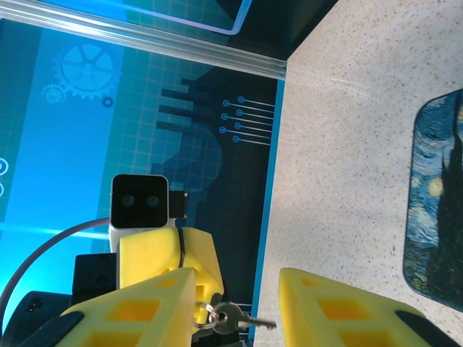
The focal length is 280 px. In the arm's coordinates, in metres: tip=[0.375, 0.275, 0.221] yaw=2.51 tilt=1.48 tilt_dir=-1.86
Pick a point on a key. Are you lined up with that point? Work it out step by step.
Key: at (235, 318)
Spot straight below the gripper: right of the image
Error right in the image ~ -0.035 m
Error up in the image ~ -0.001 m
Image right, in the arm's axes = (cos(yaw), sin(yaw)) = (cos(2.51), sin(2.51)) = (-0.807, 0.590)
Image up, in the arm's axes = (-sin(yaw), cos(yaw)) = (-0.590, -0.807)
Move = error right * image right + error up * image up = -0.035 * (-0.807, 0.590) + (-0.001) * (-0.590, -0.807) = (0.029, -0.020) m
New position = tip + move = (0.375, 0.275) + (0.029, -0.020) = (0.404, 0.255) m
Length of the move = sqrt(0.029**2 + (-0.020)**2) = 0.035 m
Lined up (within 0.02 m)? 0.035 >= 0.02, so no
